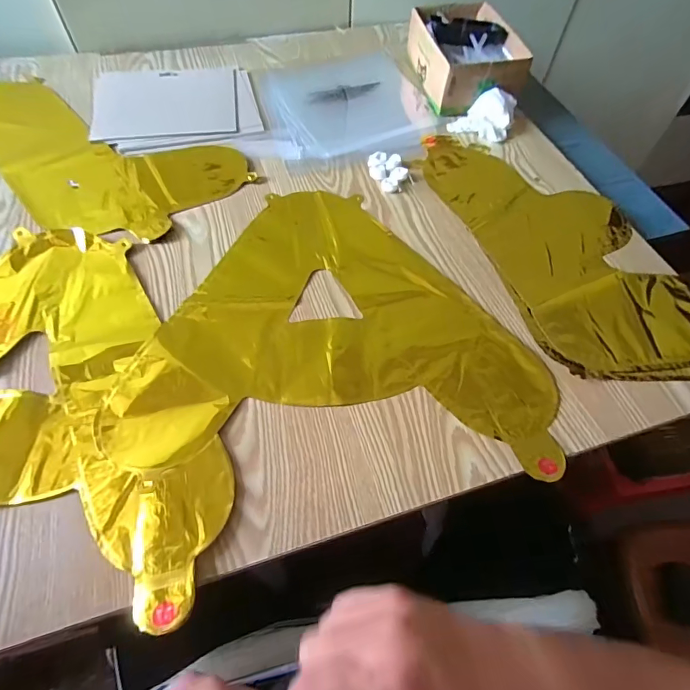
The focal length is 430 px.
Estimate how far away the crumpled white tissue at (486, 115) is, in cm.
61.5
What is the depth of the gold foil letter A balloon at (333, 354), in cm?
41.9
